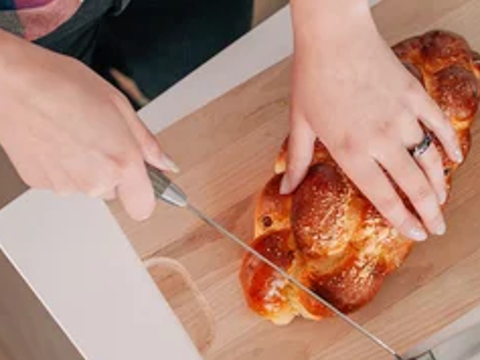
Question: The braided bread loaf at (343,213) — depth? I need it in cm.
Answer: That's 123.2cm.

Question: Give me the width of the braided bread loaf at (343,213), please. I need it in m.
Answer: Approximately 0.137m.

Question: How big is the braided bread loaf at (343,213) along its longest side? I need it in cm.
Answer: Looks like 28.6cm.

